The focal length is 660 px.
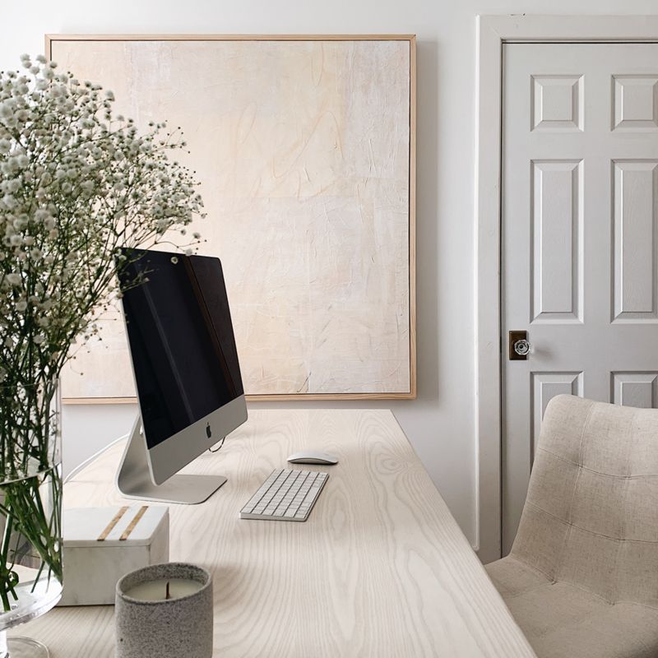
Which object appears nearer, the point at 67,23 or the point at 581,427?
the point at 581,427

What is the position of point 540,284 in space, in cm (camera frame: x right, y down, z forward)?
(80, -17, 251)

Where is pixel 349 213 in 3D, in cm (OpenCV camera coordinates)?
(8, -43, 245)

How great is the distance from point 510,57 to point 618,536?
1.82 metres

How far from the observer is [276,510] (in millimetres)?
1137

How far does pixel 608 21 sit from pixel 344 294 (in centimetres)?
140

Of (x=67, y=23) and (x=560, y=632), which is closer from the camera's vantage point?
(x=560, y=632)

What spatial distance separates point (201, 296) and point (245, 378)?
42.1 inches

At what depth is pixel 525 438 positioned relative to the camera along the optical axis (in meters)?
2.53

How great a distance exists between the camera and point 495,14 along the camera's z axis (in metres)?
2.46

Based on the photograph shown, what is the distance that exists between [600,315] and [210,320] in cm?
165

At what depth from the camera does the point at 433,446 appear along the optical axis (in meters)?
2.54

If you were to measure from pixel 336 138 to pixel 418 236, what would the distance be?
472 millimetres

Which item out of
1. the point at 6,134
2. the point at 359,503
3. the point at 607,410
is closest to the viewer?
the point at 6,134

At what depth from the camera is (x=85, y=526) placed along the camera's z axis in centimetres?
85

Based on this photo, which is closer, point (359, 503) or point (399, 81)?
point (359, 503)

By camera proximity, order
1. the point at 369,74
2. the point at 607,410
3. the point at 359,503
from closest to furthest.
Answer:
the point at 359,503, the point at 607,410, the point at 369,74

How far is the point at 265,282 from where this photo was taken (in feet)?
8.07

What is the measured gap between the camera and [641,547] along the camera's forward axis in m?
1.32

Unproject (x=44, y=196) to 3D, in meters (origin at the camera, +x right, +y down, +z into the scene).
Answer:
(-0.27, -0.13, 0.63)

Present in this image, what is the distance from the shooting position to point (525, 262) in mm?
2502

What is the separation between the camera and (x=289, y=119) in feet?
8.00

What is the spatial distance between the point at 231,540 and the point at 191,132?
179 cm
